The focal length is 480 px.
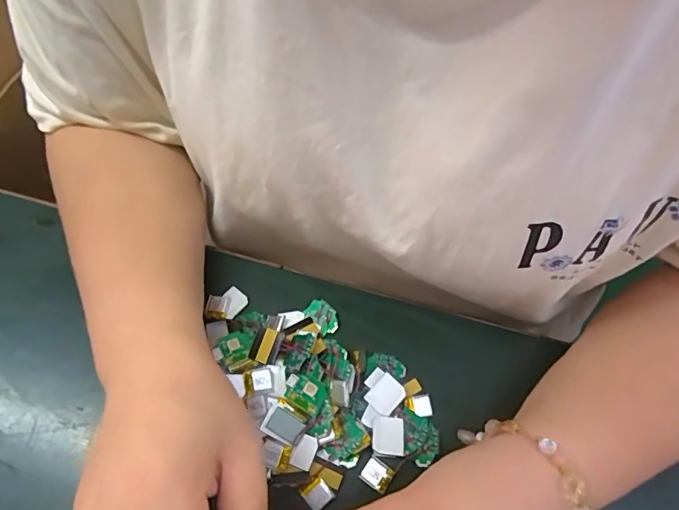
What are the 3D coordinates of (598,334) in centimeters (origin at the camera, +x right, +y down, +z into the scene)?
(15.6, 4.8, 29.2)

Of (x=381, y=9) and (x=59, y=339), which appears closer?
(x=381, y=9)

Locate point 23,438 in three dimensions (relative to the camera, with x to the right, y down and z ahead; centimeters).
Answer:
(-19.2, 11.2, 29.4)

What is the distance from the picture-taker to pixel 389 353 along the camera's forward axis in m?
0.322

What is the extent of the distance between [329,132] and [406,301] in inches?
6.67

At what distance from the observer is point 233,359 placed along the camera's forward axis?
306 millimetres

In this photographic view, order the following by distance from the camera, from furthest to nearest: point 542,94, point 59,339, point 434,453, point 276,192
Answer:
point 59,339
point 434,453
point 276,192
point 542,94

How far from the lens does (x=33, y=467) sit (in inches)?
11.33

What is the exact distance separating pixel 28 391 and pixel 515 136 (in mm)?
317

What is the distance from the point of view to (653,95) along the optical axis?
18.3cm

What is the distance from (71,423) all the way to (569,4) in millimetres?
338

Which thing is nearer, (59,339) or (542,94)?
(542,94)

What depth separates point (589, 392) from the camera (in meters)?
0.247

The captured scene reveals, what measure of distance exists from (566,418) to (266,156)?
19.4 centimetres

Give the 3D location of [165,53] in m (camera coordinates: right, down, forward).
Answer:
(-0.093, -0.108, 0.260)

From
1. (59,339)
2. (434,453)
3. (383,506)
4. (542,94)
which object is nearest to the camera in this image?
(542,94)

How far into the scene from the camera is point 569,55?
179 mm

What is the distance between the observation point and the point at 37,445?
0.959ft

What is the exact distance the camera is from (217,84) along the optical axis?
0.232m

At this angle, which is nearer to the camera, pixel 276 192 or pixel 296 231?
pixel 276 192

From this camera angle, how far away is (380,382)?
0.991 ft

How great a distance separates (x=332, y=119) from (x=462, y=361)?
19.5cm

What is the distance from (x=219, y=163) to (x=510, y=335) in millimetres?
224
